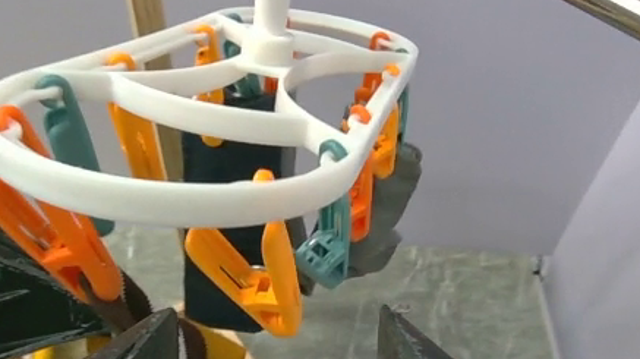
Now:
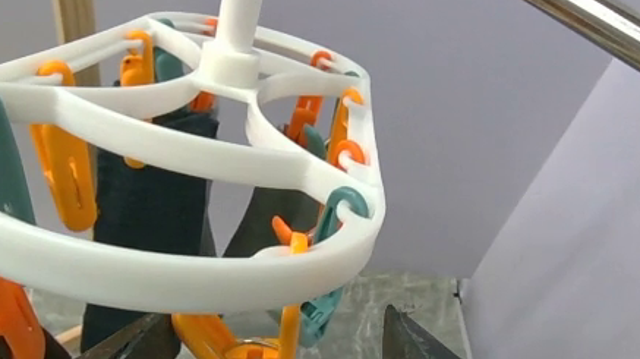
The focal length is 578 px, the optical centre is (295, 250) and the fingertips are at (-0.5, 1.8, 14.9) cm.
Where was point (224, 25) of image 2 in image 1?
[259, 13]
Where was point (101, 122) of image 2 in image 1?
[147, 98]
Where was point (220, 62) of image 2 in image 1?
[258, 45]
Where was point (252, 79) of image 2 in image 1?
[287, 58]
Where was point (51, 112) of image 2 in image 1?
[109, 92]
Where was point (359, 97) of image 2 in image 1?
[397, 70]
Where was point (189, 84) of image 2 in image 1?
[232, 66]
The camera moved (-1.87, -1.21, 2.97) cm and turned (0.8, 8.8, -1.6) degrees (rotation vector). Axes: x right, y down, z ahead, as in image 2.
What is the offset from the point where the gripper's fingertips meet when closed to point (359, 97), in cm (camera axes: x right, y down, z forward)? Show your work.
In image 1: (397, 70)
Lens distortion: small
Corrected for the turn = (397, 70) rotated by (-0.8, -8.8, 1.6) degrees = (312, 83)
Disparity in x = 312 - 359 = -47 px
Pixels from centre = 312 - 295 = 17 px
Depth = (focal length * move right - pixels from centre * move ahead) / disparity = (578 * (-1.87) - 17 * 2.97) / (-47) = (-1080.86 - 50.49) / (-47) = -1131.35 / (-47) = 24.1 cm
Right of the camera = (x - centre x) * depth / focal length = (359 - 295) * 24.1 / 578 = 2.7 cm
Down from the camera = (y - centre y) * depth / focal length = (97 - 250) * 24.1 / 578 = -6.4 cm
Offset = (right, down, depth) - fingertips = (2.7, -6.4, 24.1) - (-0.5, 1.8, 14.9) = (3.2, -8.2, 9.2) cm
If I closed now, would that point be between the fingertips? no
